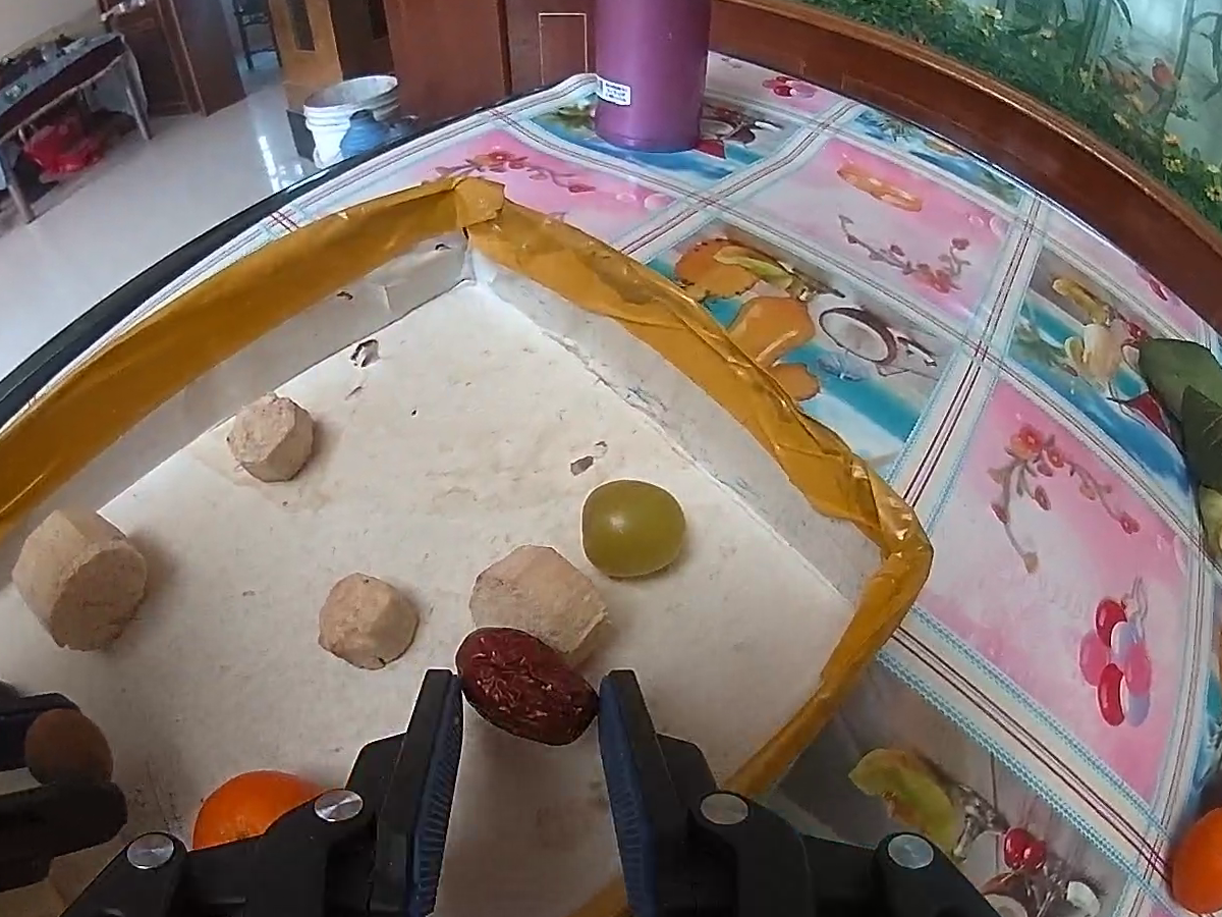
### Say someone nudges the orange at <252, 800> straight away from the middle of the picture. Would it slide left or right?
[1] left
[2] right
[1]

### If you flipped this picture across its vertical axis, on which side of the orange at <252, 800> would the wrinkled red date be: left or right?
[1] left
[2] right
[1]

